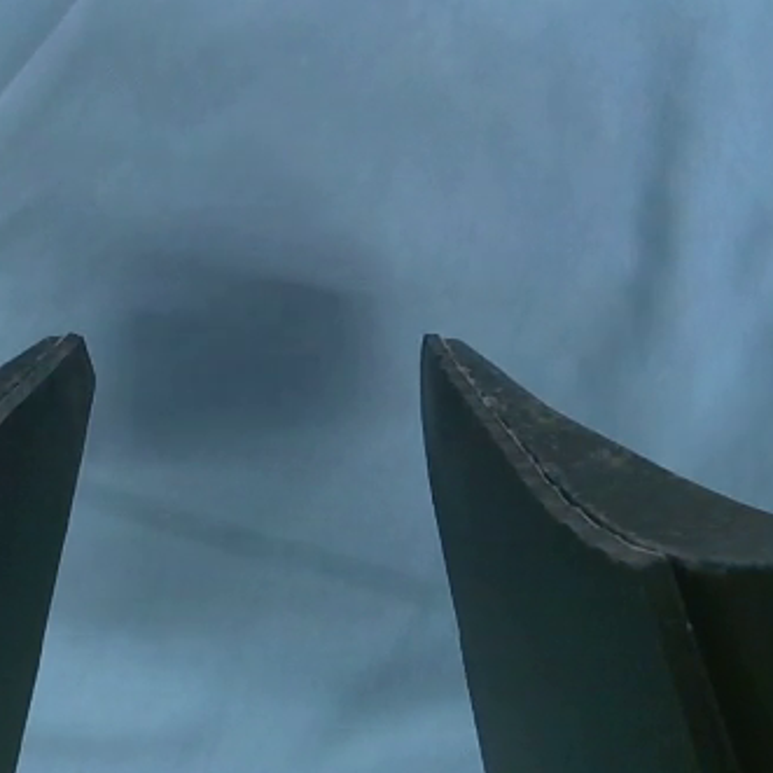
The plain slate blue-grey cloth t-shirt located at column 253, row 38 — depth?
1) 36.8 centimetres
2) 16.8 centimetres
2

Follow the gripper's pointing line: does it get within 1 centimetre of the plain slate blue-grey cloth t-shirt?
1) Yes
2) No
2

